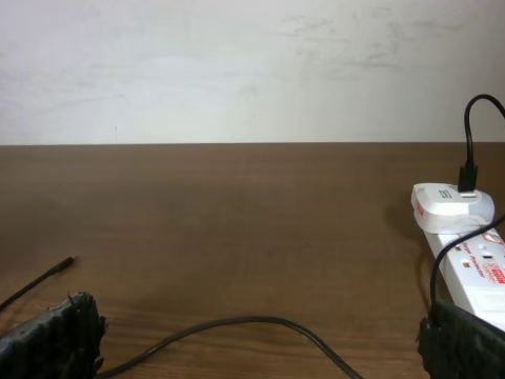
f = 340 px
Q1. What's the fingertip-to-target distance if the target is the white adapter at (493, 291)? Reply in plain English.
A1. The distance separating the white adapter at (493, 291) from the fingertips is 265 mm.

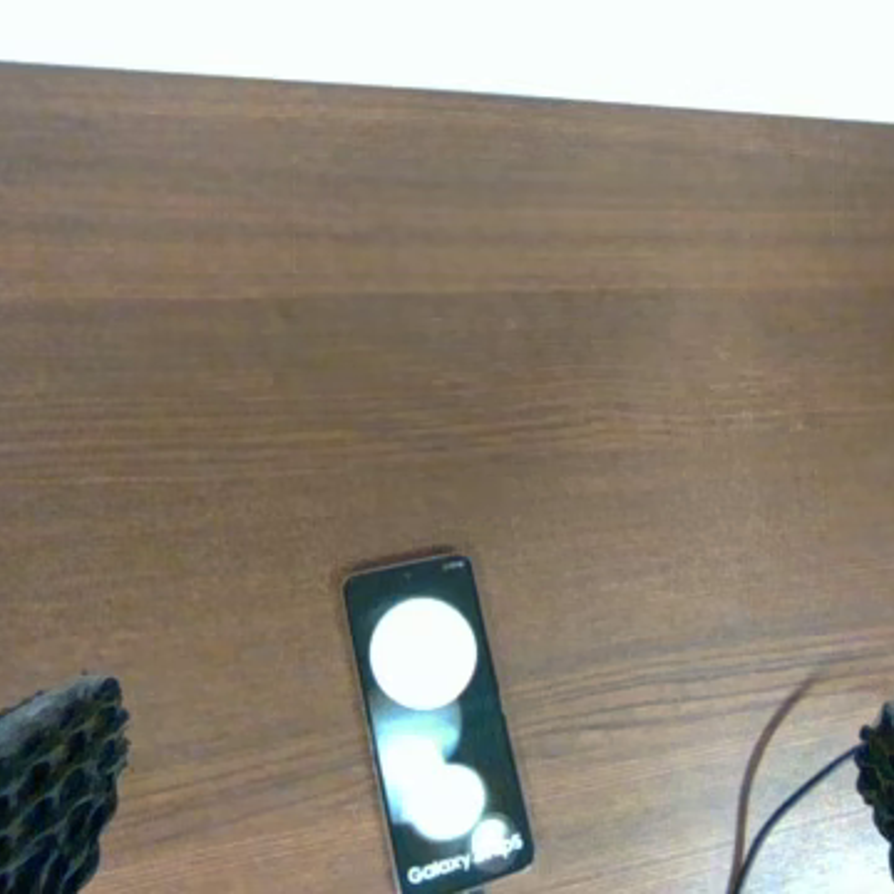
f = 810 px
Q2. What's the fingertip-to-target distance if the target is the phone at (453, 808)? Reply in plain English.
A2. The distance separating the phone at (453, 808) from the fingertips is 348 mm.

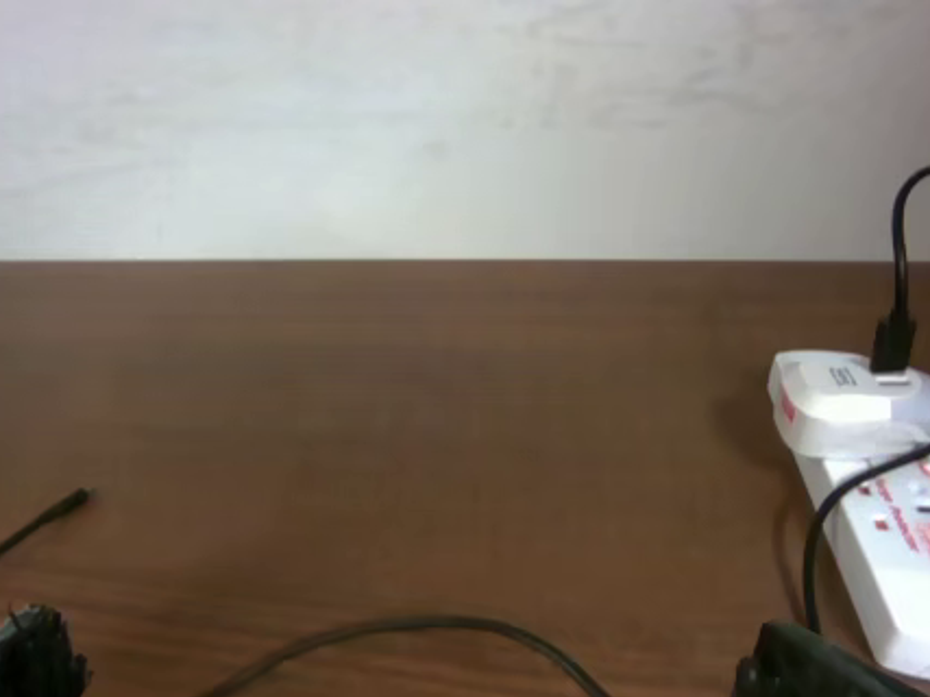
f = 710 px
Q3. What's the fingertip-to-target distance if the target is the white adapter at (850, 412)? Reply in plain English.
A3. The distance separating the white adapter at (850, 412) from the fingertips is 311 mm.

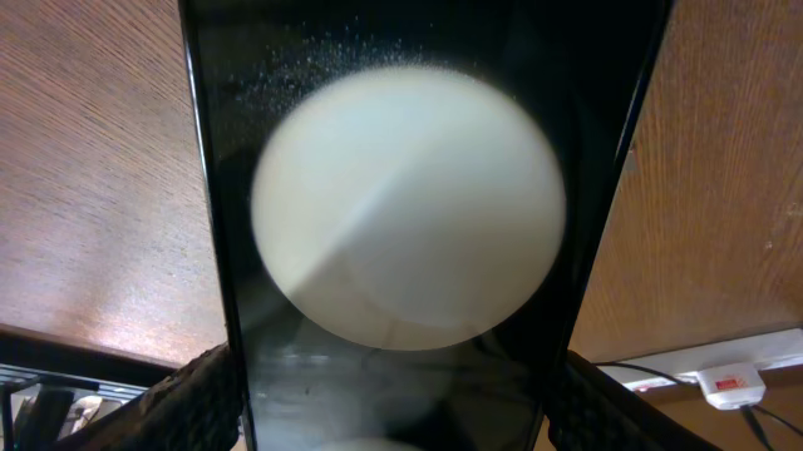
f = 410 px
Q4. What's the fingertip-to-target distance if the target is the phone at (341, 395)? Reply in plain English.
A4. The distance separating the phone at (341, 395) from the fingertips is 14 mm.

